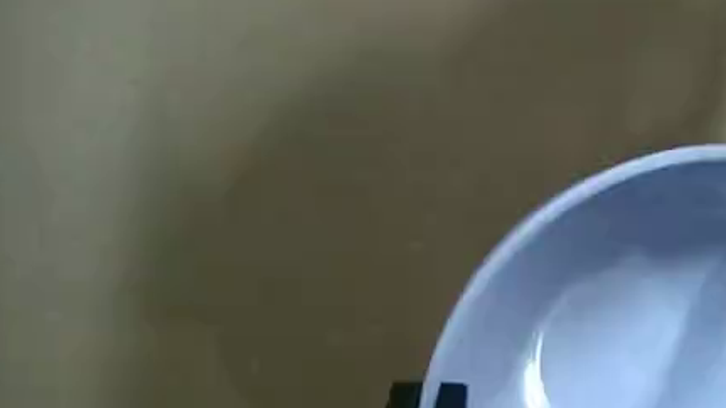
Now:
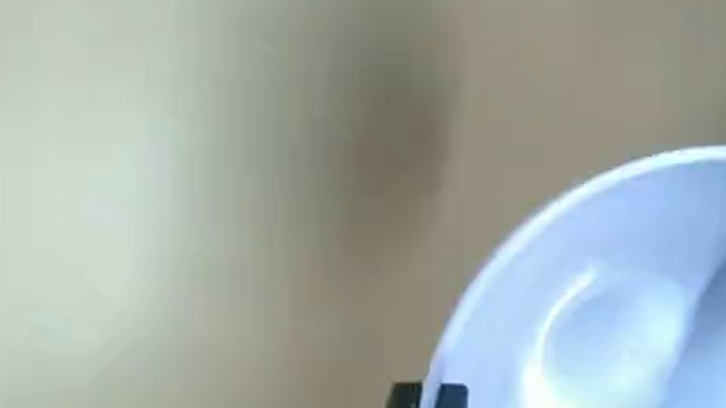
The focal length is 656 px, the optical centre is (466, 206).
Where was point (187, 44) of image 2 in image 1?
out of view
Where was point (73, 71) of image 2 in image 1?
out of view
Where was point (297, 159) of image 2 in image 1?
out of view
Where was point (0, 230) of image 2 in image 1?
out of view
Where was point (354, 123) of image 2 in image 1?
out of view
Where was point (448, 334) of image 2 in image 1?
moved
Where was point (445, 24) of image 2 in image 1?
out of view
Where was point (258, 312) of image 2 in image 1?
out of view
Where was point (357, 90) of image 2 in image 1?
out of view
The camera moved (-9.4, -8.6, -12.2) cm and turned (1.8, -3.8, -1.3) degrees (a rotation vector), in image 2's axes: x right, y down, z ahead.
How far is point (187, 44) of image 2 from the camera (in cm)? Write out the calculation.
Match in image 1: out of view, so can't triangulate
Estimated depth ≈ 27.3 cm
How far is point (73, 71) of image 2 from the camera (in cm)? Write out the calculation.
Match in image 1: out of view, so can't triangulate
Estimated depth ≈ 27.1 cm
